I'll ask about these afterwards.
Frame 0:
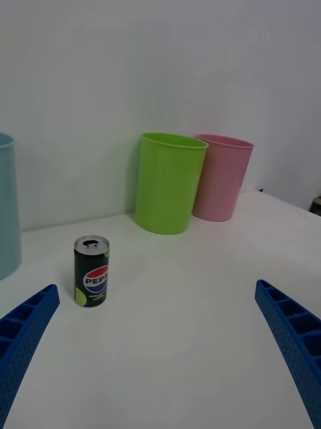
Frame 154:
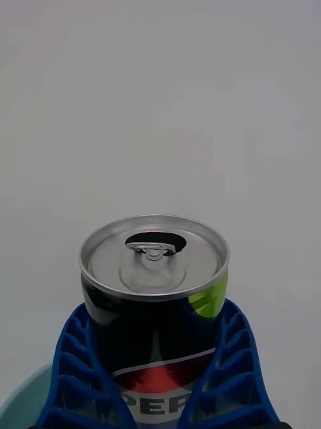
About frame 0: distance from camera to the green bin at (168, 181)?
Estimated at 606 millimeters.

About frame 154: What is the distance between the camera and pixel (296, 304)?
232 millimeters or so.

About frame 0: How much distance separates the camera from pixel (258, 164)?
Looks like 1004 millimeters.

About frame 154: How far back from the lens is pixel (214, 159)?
Around 223 millimeters.

